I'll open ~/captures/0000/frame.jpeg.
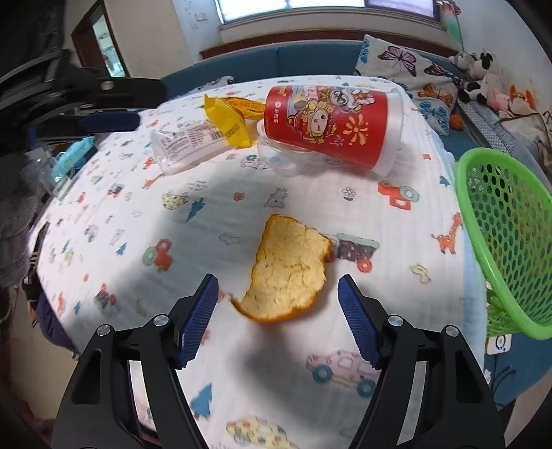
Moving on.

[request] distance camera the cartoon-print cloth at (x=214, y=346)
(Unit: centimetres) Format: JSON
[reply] {"answer_cm": 12.7}
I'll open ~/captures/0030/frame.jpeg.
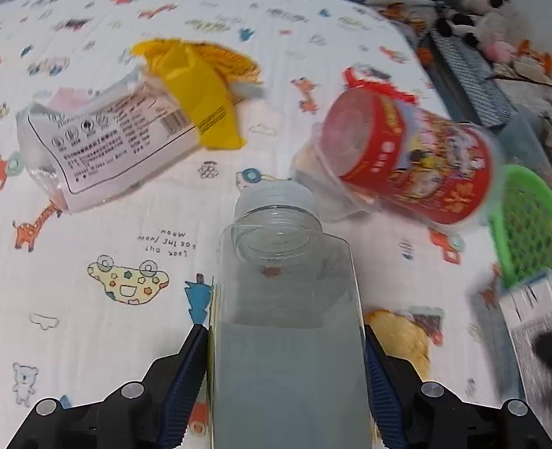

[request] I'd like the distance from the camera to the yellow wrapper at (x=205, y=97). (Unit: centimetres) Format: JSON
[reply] {"answer_cm": 18.2}
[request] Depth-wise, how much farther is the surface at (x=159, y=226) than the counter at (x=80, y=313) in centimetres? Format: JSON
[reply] {"answer_cm": 3.5}
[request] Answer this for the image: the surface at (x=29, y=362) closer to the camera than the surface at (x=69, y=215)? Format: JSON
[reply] {"answer": true}
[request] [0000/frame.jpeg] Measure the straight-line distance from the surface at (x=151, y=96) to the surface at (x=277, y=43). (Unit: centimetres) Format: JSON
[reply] {"answer_cm": 143.3}
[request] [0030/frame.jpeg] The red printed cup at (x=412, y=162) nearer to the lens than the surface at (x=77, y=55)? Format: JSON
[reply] {"answer": true}
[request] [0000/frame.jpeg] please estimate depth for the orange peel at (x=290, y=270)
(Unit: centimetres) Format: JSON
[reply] {"answer_cm": 14.2}
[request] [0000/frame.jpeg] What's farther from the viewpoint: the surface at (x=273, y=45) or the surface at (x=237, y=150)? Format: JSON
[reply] {"answer": "surface at (x=273, y=45)"}
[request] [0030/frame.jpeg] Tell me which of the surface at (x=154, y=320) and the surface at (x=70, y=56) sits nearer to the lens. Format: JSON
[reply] {"answer": "surface at (x=154, y=320)"}
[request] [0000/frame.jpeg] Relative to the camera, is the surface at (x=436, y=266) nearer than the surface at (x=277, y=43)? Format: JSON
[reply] {"answer": true}
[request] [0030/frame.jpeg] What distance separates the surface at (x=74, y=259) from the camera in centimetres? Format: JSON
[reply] {"answer_cm": 15.9}
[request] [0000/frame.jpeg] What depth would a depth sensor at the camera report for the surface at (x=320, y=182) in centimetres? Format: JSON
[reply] {"answer_cm": 20.5}
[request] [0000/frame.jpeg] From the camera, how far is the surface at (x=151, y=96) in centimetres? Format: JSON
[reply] {"answer_cm": 8.8}
